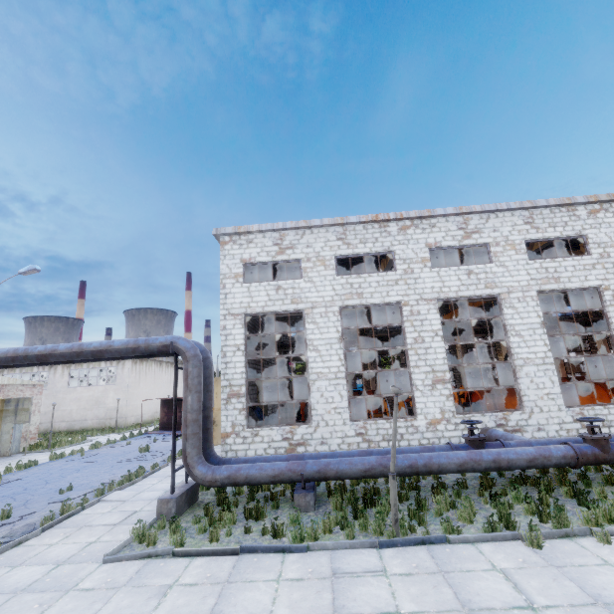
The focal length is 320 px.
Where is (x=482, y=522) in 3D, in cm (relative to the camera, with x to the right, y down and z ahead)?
(420, 518, 764)

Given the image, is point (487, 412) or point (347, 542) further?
point (487, 412)

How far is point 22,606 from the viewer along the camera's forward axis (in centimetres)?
567

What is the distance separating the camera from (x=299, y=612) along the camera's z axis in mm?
5052

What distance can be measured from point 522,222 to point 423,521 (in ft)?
46.6

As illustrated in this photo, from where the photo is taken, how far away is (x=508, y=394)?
1654 centimetres

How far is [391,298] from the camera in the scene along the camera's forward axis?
14.8 metres

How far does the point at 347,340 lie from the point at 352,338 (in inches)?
21.1

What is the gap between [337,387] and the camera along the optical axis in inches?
552

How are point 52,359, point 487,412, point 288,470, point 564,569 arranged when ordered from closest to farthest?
1. point 564,569
2. point 288,470
3. point 52,359
4. point 487,412

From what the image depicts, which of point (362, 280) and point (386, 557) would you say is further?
point (362, 280)

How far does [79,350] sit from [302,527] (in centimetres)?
874

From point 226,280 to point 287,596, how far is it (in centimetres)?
1232

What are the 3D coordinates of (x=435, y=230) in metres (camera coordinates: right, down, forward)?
(6.24, -3.73, 15.48)

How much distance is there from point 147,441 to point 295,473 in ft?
66.7

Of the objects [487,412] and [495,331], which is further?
[495,331]

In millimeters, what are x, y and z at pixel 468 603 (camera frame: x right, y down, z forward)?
(2530, 4651, 4994)

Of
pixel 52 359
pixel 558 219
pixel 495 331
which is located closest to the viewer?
pixel 52 359

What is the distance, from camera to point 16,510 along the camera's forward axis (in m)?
10.9

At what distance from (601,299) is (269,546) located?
55.8 feet

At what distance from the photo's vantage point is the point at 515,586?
17.3 ft

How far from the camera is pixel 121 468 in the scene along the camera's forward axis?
1618 centimetres

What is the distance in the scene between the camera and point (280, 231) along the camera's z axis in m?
15.9
